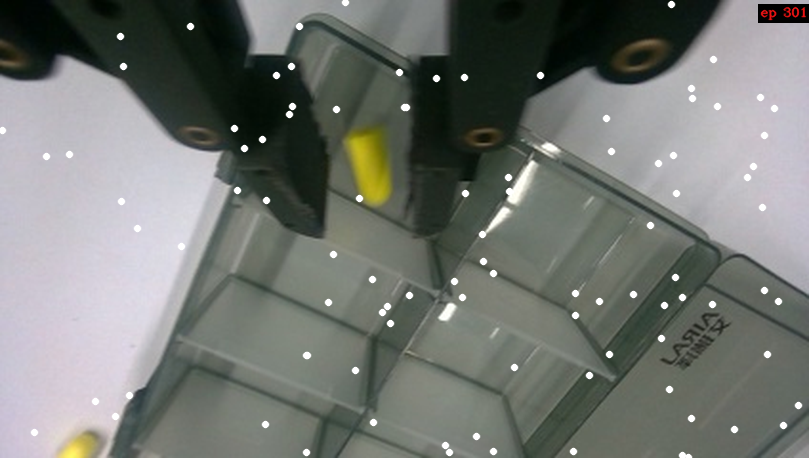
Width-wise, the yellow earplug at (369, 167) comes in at 1.3 centimetres.
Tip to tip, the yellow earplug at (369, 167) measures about 2.7 centimetres.
